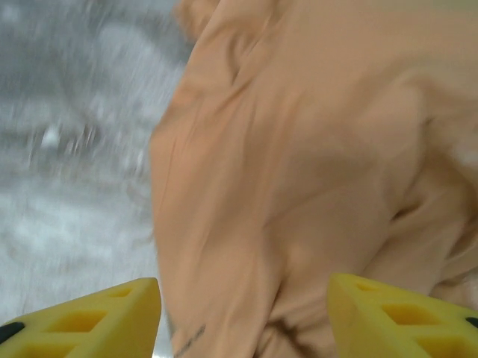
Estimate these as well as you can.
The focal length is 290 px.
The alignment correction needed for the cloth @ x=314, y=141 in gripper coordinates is 0.042 m to the right and 0.021 m up.
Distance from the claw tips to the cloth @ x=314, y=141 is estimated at 0.101 m.
